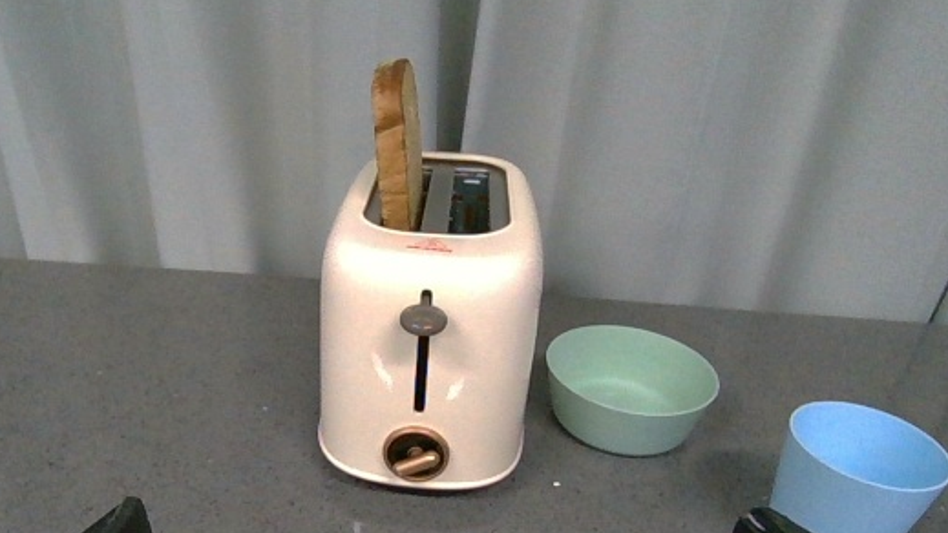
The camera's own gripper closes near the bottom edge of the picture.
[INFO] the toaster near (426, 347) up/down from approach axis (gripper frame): 112 mm down.
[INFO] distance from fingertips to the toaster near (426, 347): 289 mm.
